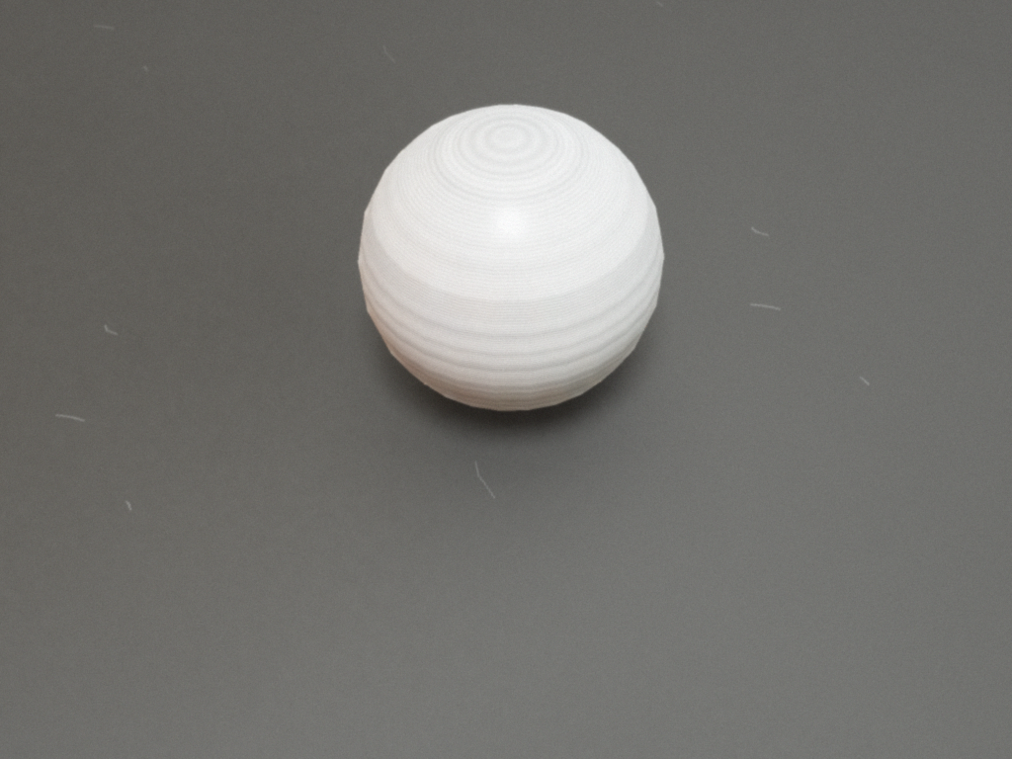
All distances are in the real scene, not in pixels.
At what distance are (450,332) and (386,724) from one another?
76mm

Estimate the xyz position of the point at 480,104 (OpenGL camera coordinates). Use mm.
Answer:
(-8, 85, -331)

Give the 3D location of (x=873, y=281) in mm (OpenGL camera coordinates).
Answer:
(95, 25, -278)

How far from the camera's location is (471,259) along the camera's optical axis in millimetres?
205

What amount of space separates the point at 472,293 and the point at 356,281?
8.3 cm

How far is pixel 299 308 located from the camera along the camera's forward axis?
0.905 ft

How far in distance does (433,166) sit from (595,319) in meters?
0.04

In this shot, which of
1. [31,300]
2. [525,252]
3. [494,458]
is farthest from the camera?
[31,300]

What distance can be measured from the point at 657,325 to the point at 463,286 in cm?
7.8

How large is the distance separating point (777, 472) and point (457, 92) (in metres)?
0.17

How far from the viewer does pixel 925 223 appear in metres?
0.29

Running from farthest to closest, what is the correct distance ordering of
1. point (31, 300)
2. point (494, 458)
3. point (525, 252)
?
1. point (31, 300)
2. point (494, 458)
3. point (525, 252)

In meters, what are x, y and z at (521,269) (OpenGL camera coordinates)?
(0.003, 0.021, -0.205)

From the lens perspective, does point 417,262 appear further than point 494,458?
No

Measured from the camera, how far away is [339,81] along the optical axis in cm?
34.1

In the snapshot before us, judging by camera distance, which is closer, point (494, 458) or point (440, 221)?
point (440, 221)

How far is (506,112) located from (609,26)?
0.511ft

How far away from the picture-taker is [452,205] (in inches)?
8.15

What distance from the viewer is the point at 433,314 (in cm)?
21.1

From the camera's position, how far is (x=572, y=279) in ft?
0.68

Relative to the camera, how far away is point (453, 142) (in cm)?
21.4

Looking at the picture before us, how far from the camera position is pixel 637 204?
219mm
